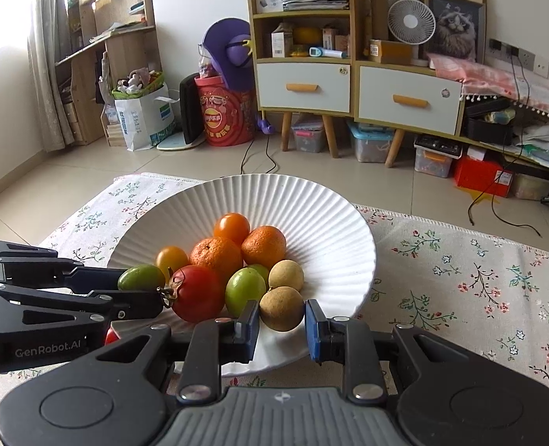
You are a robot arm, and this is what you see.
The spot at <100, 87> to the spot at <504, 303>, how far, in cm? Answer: About 187.0 cm
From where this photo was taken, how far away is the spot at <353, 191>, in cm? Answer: About 96.5 cm
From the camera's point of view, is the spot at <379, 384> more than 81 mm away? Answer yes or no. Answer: No
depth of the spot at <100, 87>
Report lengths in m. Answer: About 1.334 m
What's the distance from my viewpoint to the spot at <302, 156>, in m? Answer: About 1.184 m
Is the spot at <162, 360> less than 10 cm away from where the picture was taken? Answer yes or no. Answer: Yes
